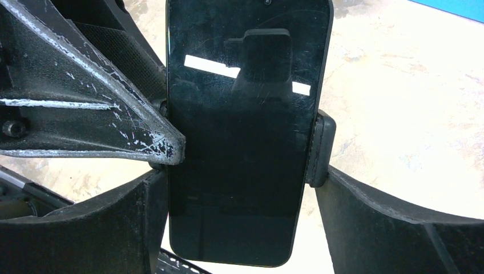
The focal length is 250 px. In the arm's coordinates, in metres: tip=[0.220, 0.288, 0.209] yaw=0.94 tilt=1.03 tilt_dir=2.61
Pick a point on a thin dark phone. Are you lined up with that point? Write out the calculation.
Thin dark phone: pixel (247, 45)
Where the gripper would land if lowered straight down: (243, 166)
Gap right in the image ≈ 0.012 m
Gap up in the image ≈ 0.048 m
Image right, in the arm's axes = (cos(yaw), sin(yaw)) = (cos(0.94), sin(0.94)) = (0.590, 0.808)
Image up, in the arm's axes = (-sin(yaw), cos(yaw)) = (-0.808, 0.590)
Move = gap right × image right + gap up × image up = 0.012 × (0.590, 0.808) + 0.048 × (-0.808, 0.590) = (-0.032, 0.038) m
Target = tip + move = (0.220, 0.288) + (-0.032, 0.038) = (0.188, 0.326) m
Length of the move = √((-0.032)² + 0.038²) = 0.050 m
Lined up (within 0.02 m)? 0.050 ≥ 0.02, so no
